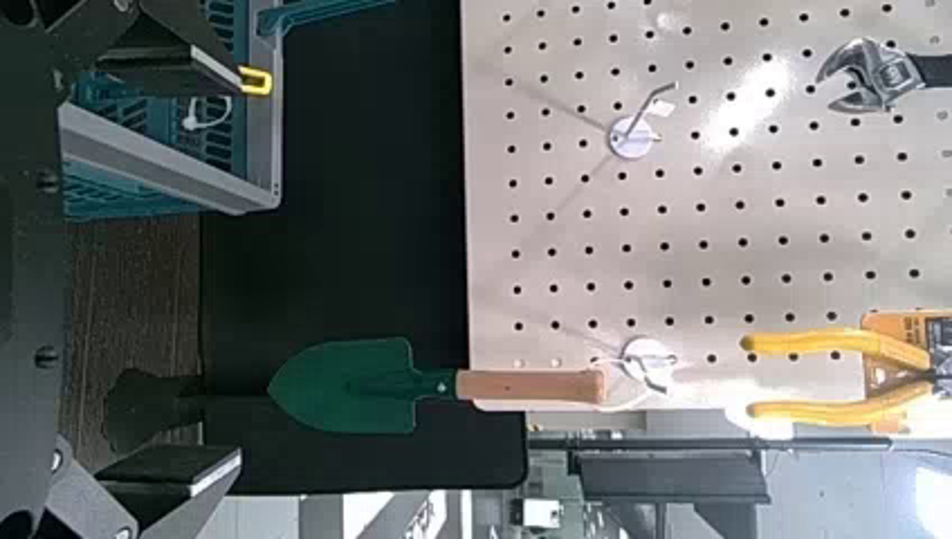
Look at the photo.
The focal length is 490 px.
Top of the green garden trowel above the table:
11.6 centimetres
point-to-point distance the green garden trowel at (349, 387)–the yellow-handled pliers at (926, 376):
33.3 centimetres
